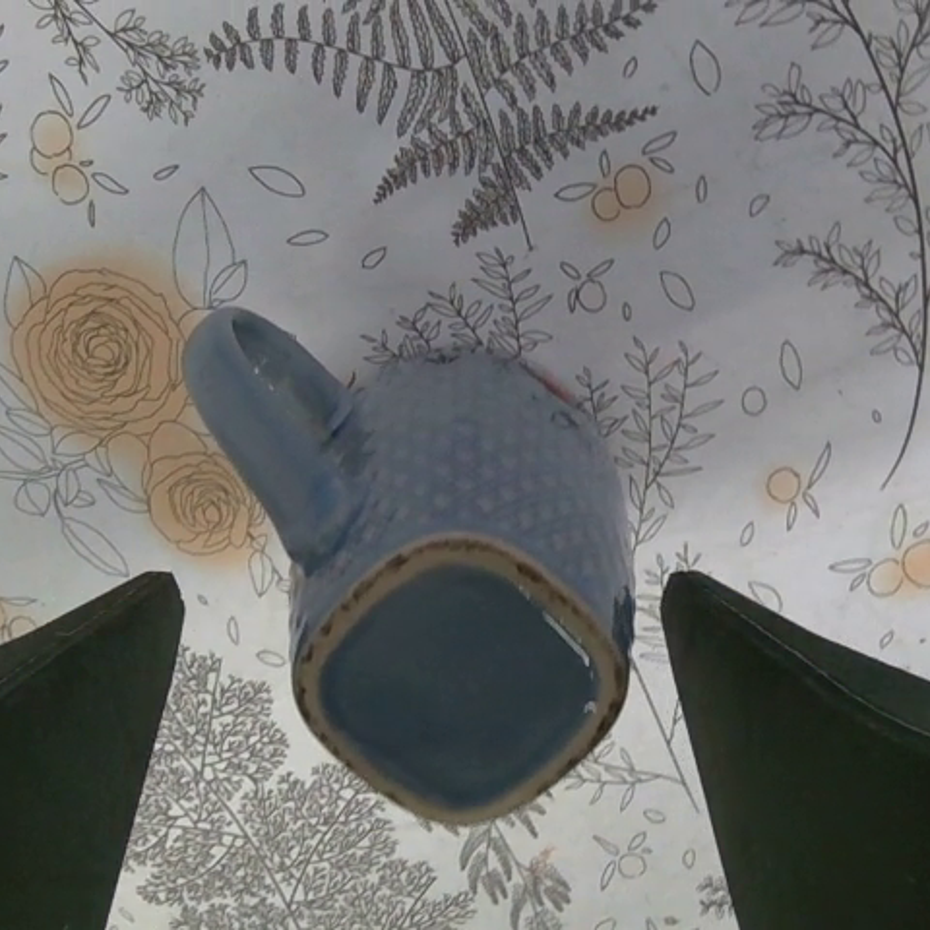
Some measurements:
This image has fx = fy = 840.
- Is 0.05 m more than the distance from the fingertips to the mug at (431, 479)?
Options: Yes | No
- Yes
